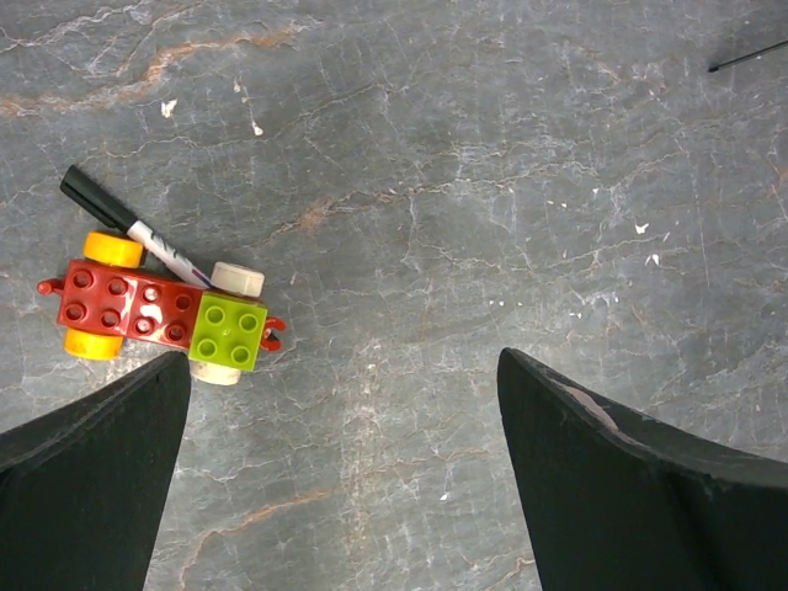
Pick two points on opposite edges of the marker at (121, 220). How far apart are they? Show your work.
True size ≈ 8.9 cm
Edge pixels: (64, 176), (207, 287)
Size in the image = √((207 - 64)² + (287 - 176)²) = 181 px
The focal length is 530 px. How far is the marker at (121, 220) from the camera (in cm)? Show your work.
Depth = focal length · true size / size in the image = 530 · 8.9 / 181 = 26.1 cm
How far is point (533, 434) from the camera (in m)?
0.119
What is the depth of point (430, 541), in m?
0.350
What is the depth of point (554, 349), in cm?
35.9
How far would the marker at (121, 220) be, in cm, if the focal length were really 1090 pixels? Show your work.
Depth = focal length · true size / size in the image = 1090 · 8.9 / 181 = 53.6 cm
